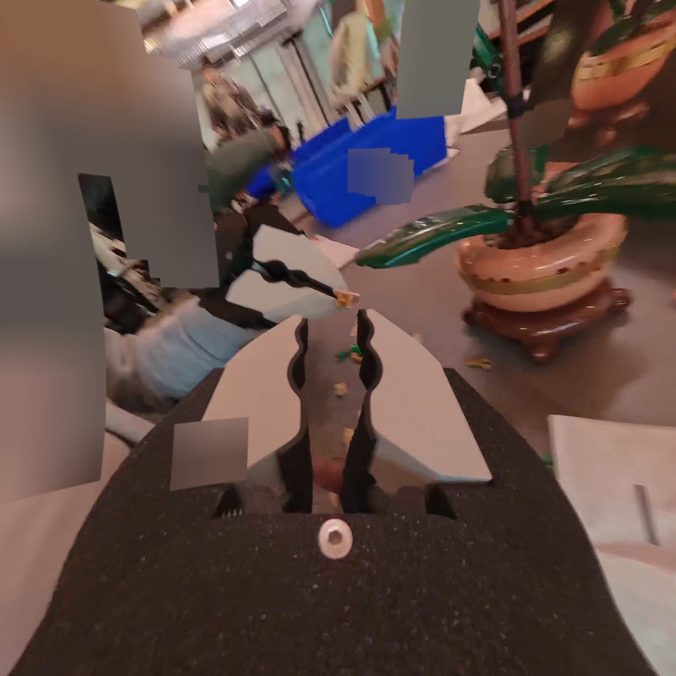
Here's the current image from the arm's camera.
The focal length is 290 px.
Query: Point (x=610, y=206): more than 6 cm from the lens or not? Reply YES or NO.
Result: YES
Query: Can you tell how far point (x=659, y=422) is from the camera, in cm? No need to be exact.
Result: 14 cm
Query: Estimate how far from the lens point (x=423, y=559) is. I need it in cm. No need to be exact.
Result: 5 cm
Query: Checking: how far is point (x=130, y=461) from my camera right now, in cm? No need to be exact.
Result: 6 cm
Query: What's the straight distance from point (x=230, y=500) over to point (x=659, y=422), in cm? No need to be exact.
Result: 19 cm
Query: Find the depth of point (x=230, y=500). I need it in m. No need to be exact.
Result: 0.06 m
